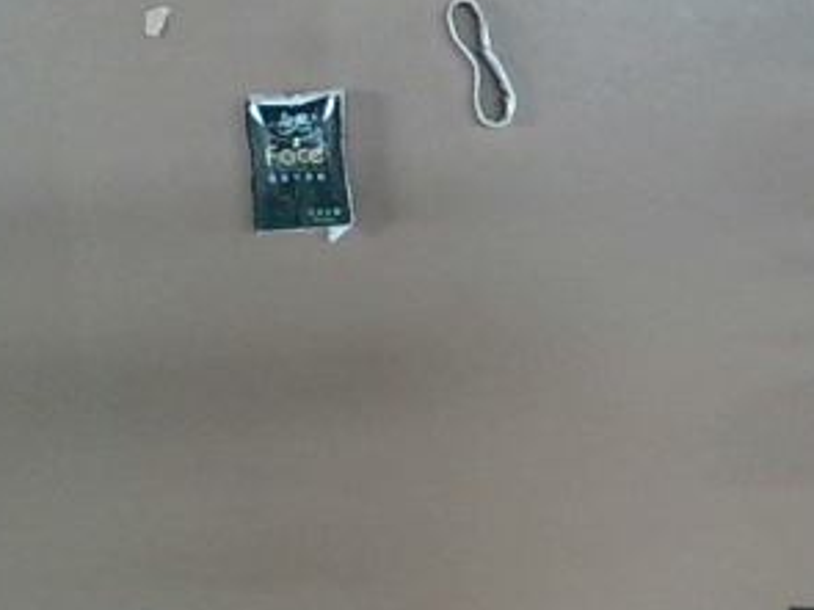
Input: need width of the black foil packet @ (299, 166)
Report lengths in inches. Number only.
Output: 2.1
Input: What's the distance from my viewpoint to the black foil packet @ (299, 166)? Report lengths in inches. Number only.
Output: 23.1
